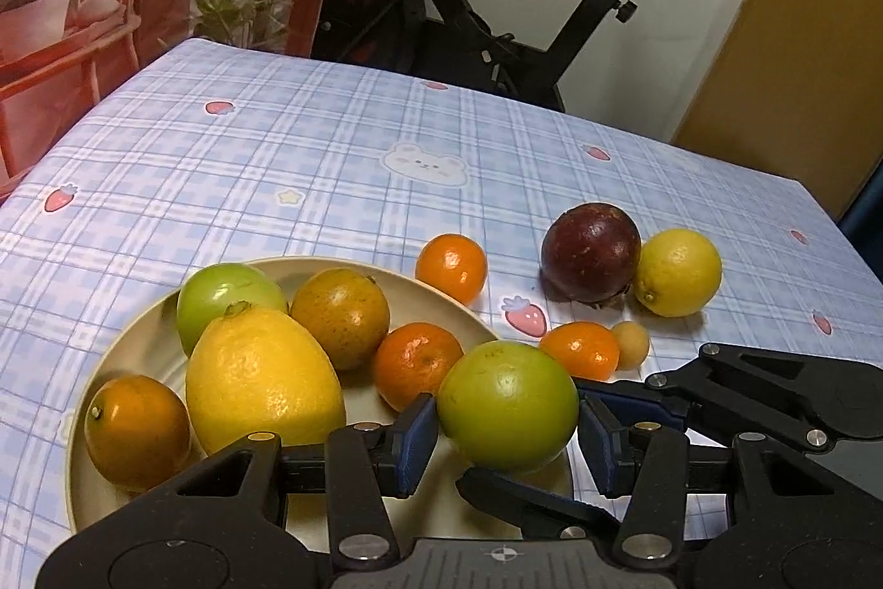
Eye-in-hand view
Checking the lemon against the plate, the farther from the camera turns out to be the plate.
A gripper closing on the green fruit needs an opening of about four centimetres.
